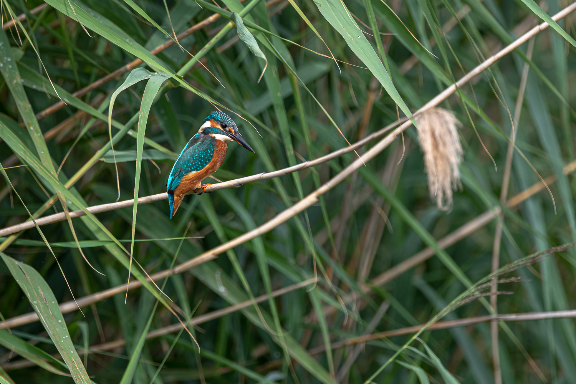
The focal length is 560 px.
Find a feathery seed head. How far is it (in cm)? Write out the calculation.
Pixel: (440, 153)
Endpoints: (435, 108), (447, 209)
Size in pixels = √((447 - 435)² + (209 - 108)²) = 102 px
True size ≈ 14.3 cm
Depth = focal length · true size / size in pixels = 560 · 14.3 / 102 = 78.5 cm
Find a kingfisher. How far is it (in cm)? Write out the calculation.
Pixel: (201, 158)
Endpoints: (170, 217), (230, 118)
Size in pixels = √((230 - 170)² + (217 - 118)²) = 116 px
True size ≈ 11.4 cm
Depth = focal length · true size / size in pixels = 560 · 11.4 / 116 = 55.0 cm
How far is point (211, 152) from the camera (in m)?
0.553
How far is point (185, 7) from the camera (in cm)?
71.3
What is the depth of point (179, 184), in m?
0.554
